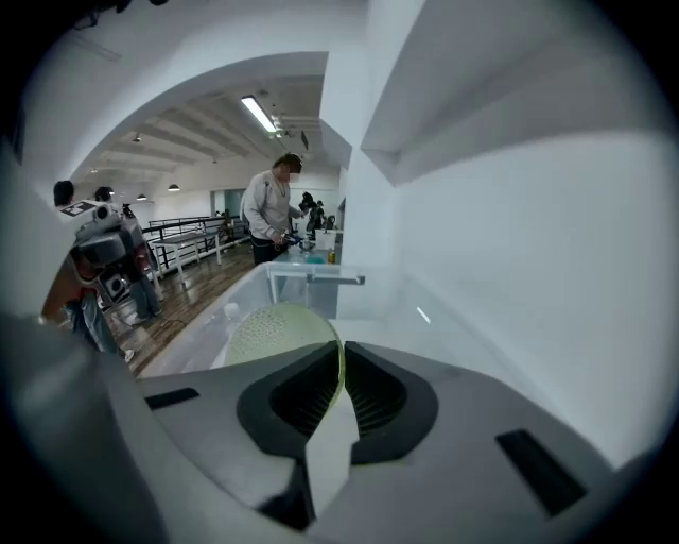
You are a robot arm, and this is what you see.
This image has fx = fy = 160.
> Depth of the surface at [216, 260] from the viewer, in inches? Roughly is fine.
129
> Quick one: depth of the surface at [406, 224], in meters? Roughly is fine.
0.52
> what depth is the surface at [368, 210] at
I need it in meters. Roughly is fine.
0.66
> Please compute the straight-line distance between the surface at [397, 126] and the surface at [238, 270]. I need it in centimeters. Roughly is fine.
345
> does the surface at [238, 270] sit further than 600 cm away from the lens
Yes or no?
No
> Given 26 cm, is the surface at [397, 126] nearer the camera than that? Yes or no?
No
